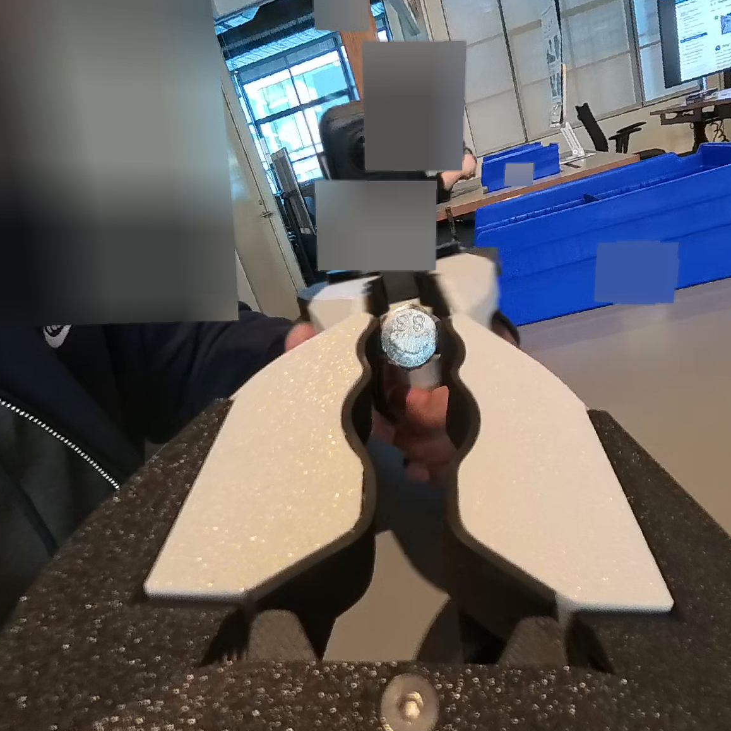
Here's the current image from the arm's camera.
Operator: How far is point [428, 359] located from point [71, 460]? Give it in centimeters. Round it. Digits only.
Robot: 30
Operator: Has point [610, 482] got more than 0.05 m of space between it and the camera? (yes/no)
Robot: yes
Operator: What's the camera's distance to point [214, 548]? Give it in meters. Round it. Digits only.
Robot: 0.07
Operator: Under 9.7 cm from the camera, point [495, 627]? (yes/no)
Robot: yes
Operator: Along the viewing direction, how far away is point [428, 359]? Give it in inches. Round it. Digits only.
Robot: 5
